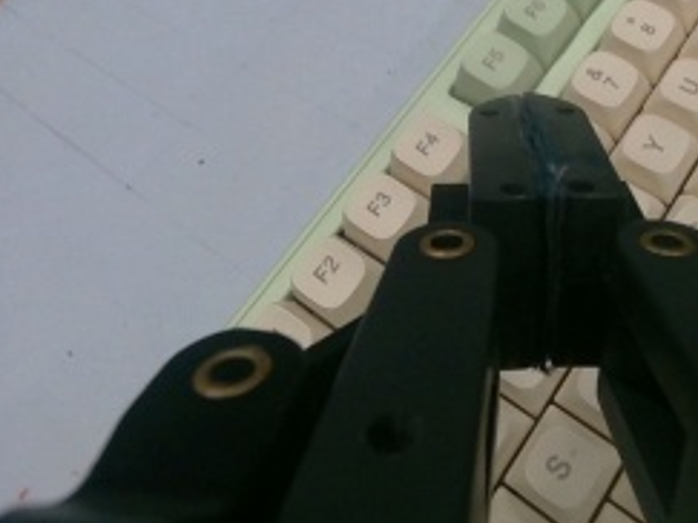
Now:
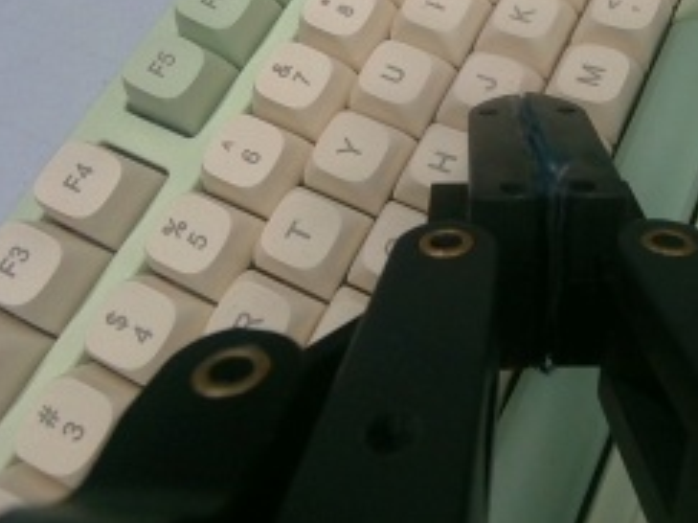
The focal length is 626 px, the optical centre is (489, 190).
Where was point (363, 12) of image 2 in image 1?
[663, 32]
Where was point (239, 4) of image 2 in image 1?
[555, 16]
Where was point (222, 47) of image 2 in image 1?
[538, 50]
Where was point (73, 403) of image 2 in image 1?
hidden
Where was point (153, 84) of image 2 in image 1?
[487, 76]
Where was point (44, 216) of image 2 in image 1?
[393, 172]
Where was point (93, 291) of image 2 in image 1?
hidden
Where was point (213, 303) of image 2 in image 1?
hidden
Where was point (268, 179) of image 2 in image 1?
hidden
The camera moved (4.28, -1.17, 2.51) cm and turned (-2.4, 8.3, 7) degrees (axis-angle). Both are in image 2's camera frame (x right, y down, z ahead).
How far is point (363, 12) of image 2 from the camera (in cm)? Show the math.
Same point in image 1: (663, 32)
Lens distortion: small
Corrected for the turn = (663, 32) rotated by (2.4, -8.3, -7) degrees = (549, -6)
Parallax in x = 549 - 363 = 186 px
Pixels from centre = 549 - 489 = 60 px
Depth = (focal length · move right - pixels from centre · move ahead) / parallax = (626 · 4.28 - 60 · 2.51) / 186 = (2679.28 - 150.6) / 186 = 2528.68 / 186 = 13.6 cm
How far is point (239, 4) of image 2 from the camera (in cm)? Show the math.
Same point in image 1: (555, 16)
Lens distortion: small
Corrected for the turn = (555, 16) rotated by (2.4, -8.3, -7) degrees = (441, -13)
Parallax in x = 441 - 239 = 202 px
Pixels from centre = 441 - 489 = -48 px
Depth = (focal length · move right - pixels from centre · move ahead) / parallax = (626 · 4.28 - (-48) · 2.51) / 202 = (2679.28 - (-120.48)) / 202 = 2799.76 / 202 = 13.9 cm
